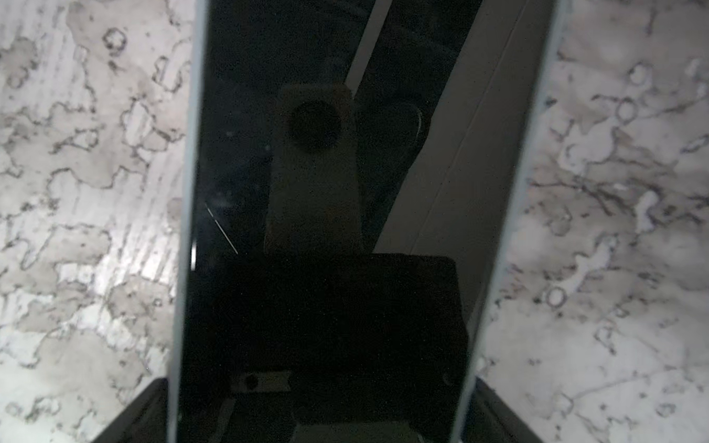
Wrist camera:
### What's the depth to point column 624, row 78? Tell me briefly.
Relative to the camera, point column 624, row 78 sits at a depth of 9.1 centimeters.

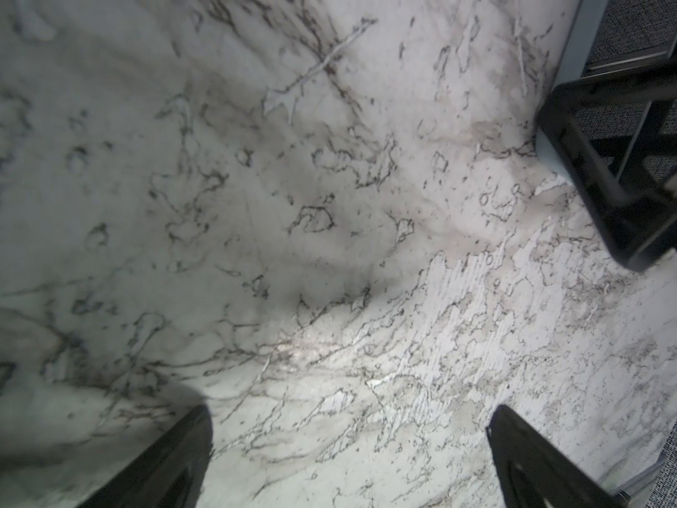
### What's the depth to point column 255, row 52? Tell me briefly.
Relative to the camera, point column 255, row 52 sits at a depth of 7.9 centimeters.

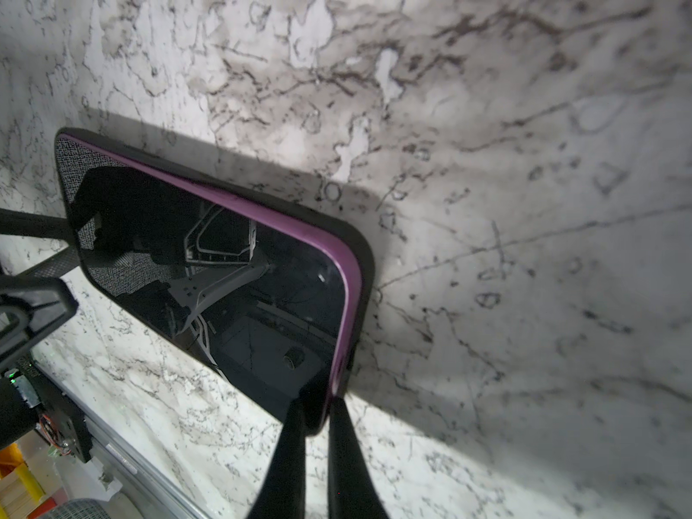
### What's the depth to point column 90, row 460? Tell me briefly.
Relative to the camera, point column 90, row 460 sits at a depth of 29.1 centimeters.

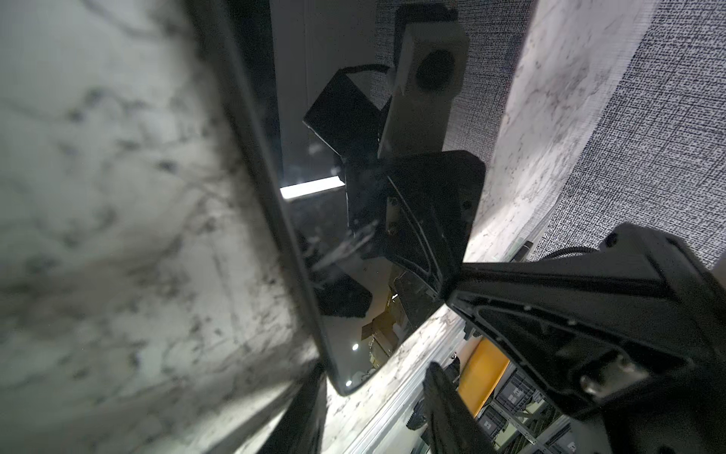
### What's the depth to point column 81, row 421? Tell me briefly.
Relative to the camera, point column 81, row 421 sits at a depth of 4.3 centimeters.

